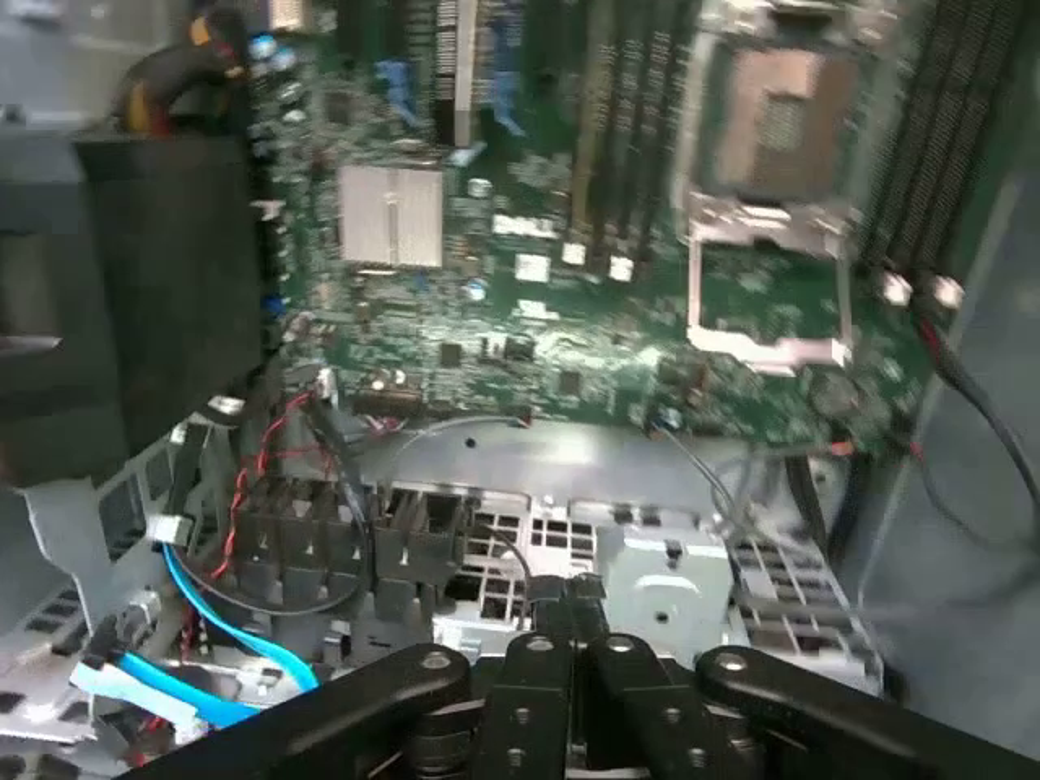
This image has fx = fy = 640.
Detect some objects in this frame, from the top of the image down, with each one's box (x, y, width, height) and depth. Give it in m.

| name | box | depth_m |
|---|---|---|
| green motherboard | [254, 0, 677, 448] | 0.271 |
| black plastic box | [0, 130, 262, 356] | 0.196 |
| silver heatsink | [338, 166, 106, 102] | 0.279 |
| black cable | [915, 307, 125, 245] | 0.260 |
| red wire | [920, 320, 21, 38] | 0.268 |
| black cable | [302, 395, 73, 198] | 0.265 |
| black cable | [913, 452, 109, 99] | 0.262 |
| black cable | [826, 453, 50, 114] | 0.340 |
| black cable | [783, 455, 44, 96] | 0.338 |
| blue cable | [164, 544, 154, 147] | 0.266 |

